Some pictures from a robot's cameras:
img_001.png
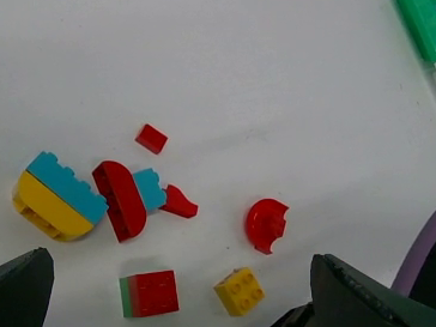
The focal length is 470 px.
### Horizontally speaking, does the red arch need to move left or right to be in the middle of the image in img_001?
Right

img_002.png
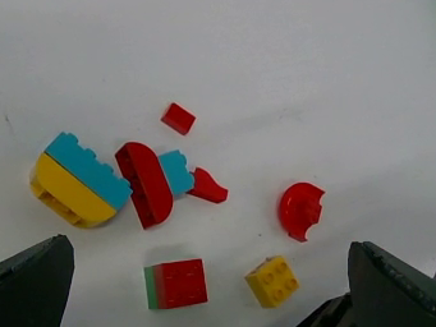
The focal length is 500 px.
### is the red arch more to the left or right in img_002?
Left

